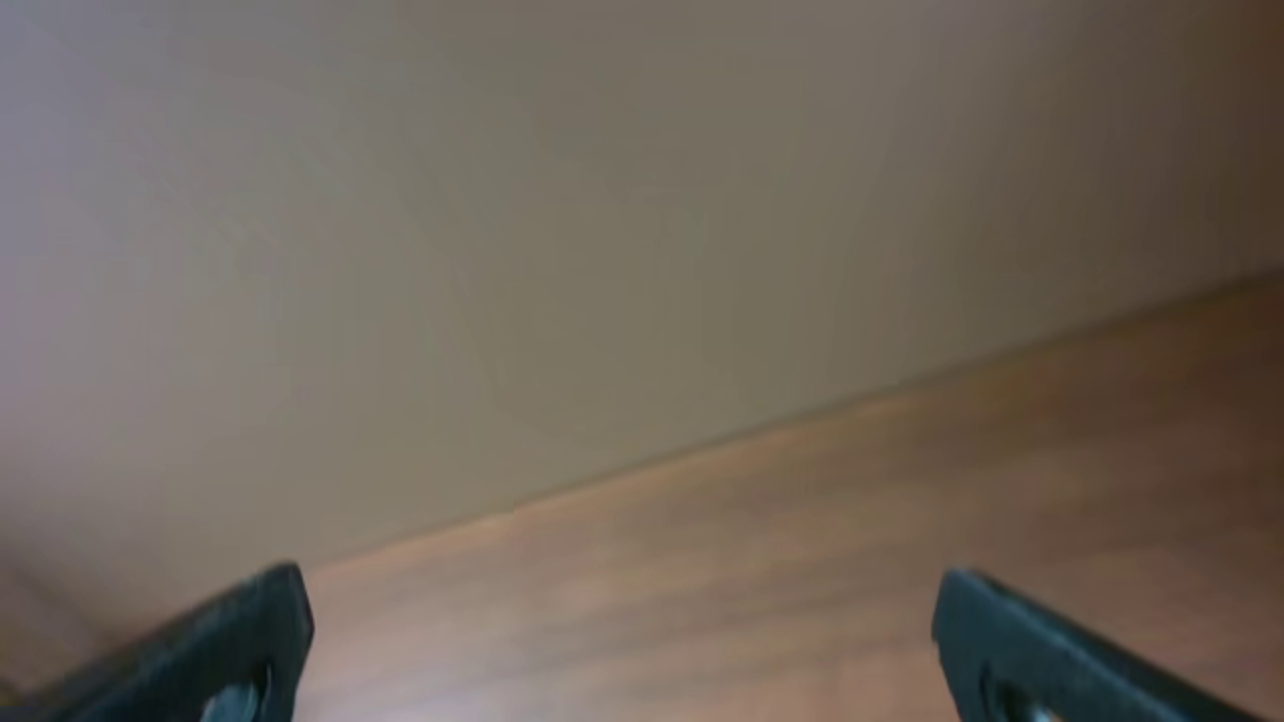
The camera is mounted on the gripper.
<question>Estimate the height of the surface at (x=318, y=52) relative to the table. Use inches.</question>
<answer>~20.4 inches</answer>
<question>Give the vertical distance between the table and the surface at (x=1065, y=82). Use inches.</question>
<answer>~10.7 inches</answer>
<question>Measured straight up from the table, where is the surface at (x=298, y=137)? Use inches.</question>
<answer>~18.5 inches</answer>
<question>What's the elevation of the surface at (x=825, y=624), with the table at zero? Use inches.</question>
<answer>~0.0 inches</answer>
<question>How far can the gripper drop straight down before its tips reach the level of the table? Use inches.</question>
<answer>~16.7 inches</answer>
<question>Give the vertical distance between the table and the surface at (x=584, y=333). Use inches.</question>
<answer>~7.9 inches</answer>
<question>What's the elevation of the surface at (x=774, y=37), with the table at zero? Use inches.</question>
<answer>~15.4 inches</answer>
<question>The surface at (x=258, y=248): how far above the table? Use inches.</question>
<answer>~15.9 inches</answer>
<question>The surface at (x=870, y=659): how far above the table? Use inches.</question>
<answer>~0.0 inches</answer>
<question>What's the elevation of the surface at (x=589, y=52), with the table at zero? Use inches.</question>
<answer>~17.2 inches</answer>
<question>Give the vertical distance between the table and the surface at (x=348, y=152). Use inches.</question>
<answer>~17.5 inches</answer>
